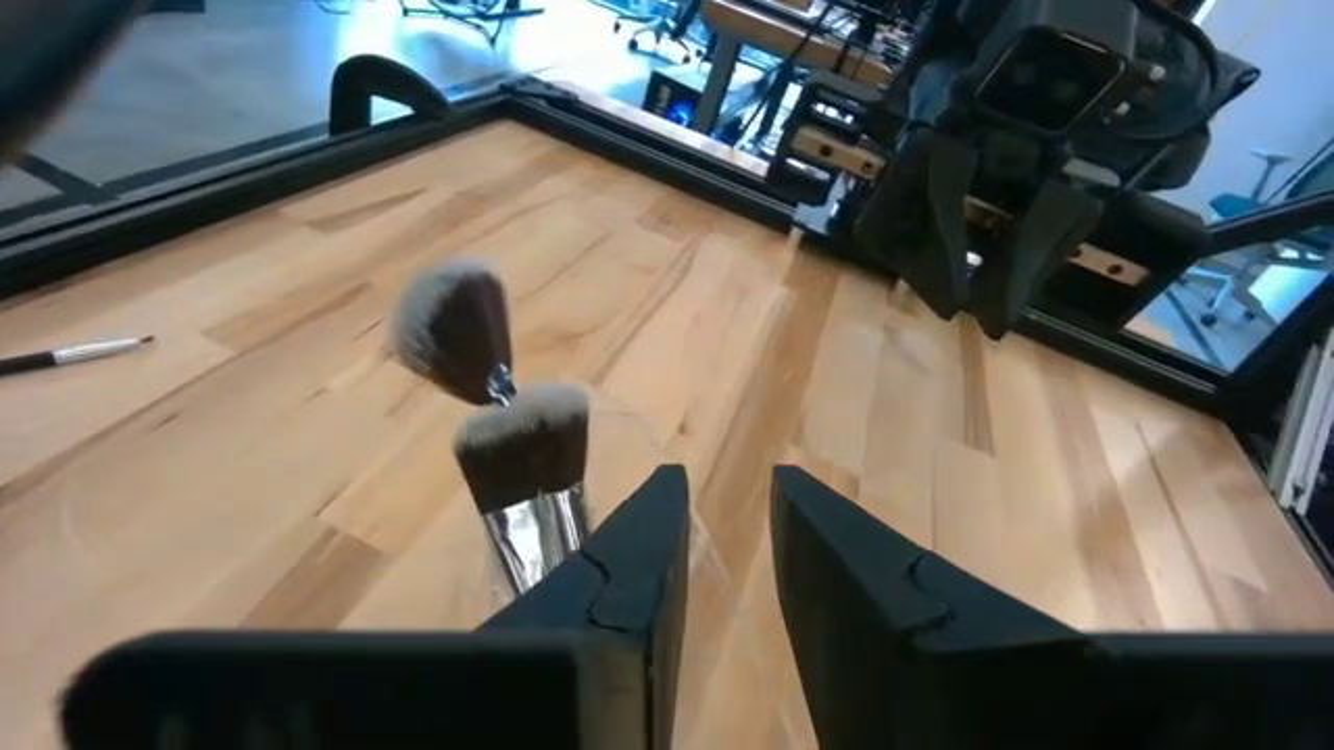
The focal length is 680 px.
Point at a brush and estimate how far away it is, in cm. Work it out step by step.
Location: (522, 440)
Edges: (478, 510), (585, 464)
Apparent size = √((585 − 478)² + (510 − 464)²) = 116 px
Real size ≈ 3.0 cm
Distance from the camera = focal length × real size / apparent size = 680 × 3.0 / 116 = 17.6 cm
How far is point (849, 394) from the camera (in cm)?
45.3
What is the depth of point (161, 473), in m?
0.263
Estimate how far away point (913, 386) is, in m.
0.485
